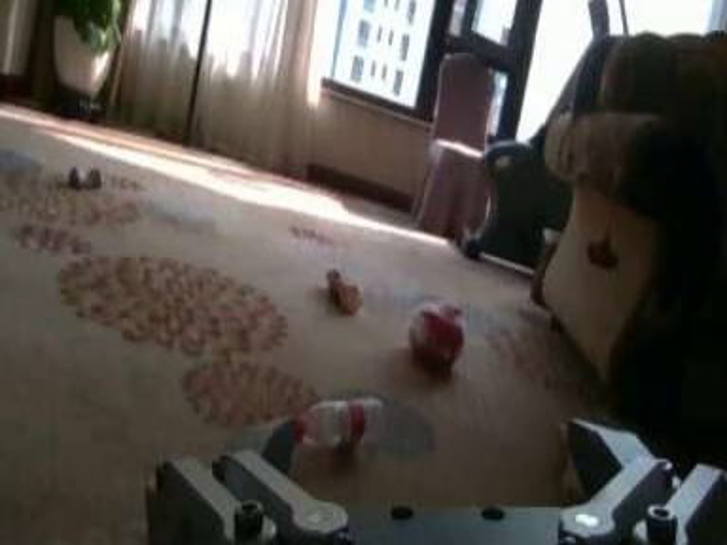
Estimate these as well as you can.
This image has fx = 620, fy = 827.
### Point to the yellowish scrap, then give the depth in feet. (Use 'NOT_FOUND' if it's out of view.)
<341, 290>, 6.3ft

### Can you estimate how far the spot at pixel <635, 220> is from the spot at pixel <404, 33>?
9.1ft

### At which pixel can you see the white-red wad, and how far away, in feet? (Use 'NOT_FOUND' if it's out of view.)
<436, 334>, 5.4ft

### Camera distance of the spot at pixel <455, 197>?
12.0ft

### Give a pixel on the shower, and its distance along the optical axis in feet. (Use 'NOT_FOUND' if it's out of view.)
NOT_FOUND

